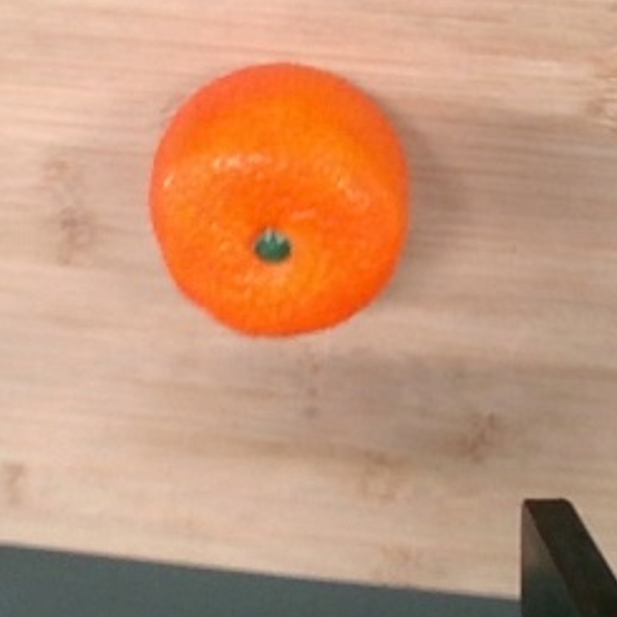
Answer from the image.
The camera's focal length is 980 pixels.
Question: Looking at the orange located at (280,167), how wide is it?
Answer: ~0.06 m.

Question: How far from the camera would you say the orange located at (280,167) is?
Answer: ~0.23 m.

